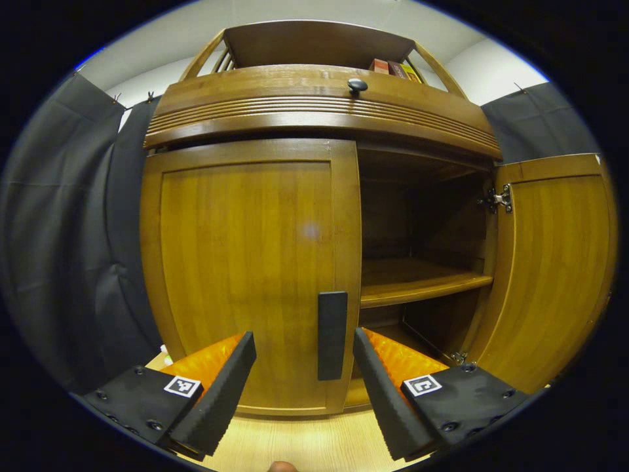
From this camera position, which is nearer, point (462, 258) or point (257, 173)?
point (257, 173)

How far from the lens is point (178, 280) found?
216mm

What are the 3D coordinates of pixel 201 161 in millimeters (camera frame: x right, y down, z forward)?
(-133, -101, 208)

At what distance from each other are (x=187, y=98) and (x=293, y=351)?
431 mm

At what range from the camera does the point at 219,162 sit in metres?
0.212

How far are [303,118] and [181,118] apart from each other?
16.2 centimetres

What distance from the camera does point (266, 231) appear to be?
0.748 ft

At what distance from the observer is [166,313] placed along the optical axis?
0.704 feet

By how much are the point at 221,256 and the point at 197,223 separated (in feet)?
0.173

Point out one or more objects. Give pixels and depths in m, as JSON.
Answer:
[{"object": "round knob", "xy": [356, 84], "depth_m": 0.202}, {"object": "dark upright handle", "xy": [331, 335], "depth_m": 0.230}, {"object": "shoe cabinet", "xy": [316, 111], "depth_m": 0.213}]

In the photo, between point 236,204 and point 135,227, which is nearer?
point 236,204

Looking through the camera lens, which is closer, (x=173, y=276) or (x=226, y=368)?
(x=226, y=368)

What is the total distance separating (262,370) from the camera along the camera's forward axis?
0.240 metres

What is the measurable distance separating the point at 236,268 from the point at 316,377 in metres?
0.223

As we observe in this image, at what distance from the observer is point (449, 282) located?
0.306m

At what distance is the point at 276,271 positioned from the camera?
0.763 ft

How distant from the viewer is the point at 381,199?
597 mm

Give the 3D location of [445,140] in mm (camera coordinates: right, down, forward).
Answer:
(194, -157, 231)
